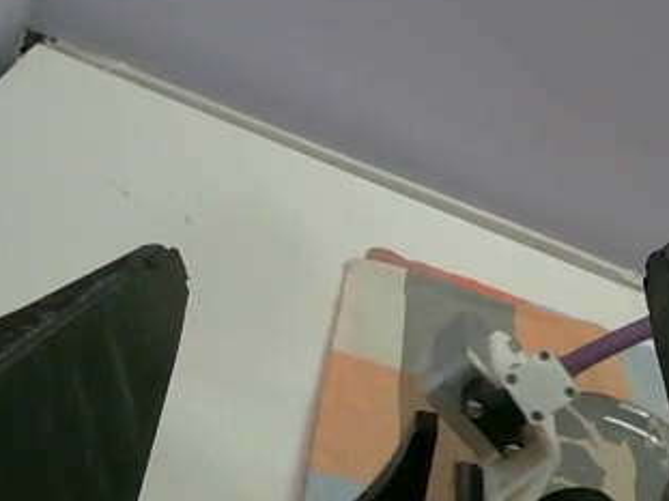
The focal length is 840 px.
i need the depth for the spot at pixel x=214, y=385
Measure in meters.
Around 0.558 m.
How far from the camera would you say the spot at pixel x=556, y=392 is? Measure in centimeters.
It's 28.3 cm away.
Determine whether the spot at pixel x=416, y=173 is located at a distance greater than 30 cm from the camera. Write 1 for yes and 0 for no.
1
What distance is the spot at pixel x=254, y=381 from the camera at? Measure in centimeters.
The camera is 57.2 cm from the spot at pixel x=254, y=381.
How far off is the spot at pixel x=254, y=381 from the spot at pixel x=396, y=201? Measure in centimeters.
I'd say 25.5 cm.
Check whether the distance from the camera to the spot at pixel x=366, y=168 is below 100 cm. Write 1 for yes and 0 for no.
1
